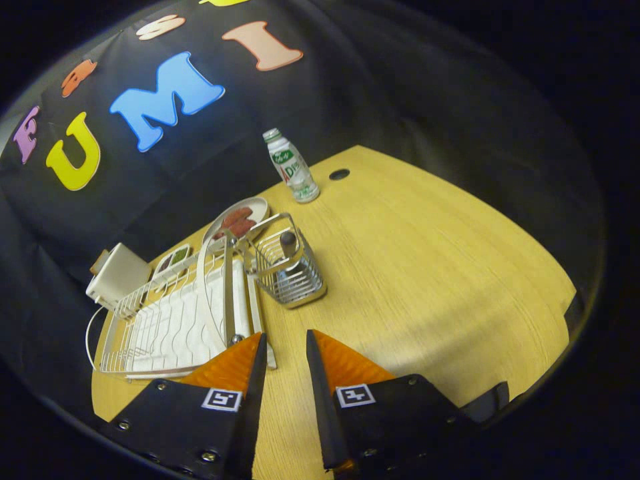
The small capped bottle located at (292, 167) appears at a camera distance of 41.7 cm.
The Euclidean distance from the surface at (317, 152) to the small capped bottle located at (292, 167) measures 29.5 cm.
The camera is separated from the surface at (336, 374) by 8.7 cm.
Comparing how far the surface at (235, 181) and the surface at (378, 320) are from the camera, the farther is the surface at (235, 181).
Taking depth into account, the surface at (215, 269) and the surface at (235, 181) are 37.8 cm apart.
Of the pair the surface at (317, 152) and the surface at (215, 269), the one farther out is the surface at (317, 152).
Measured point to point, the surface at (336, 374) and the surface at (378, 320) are 15.1 cm apart.
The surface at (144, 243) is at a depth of 64.6 cm.
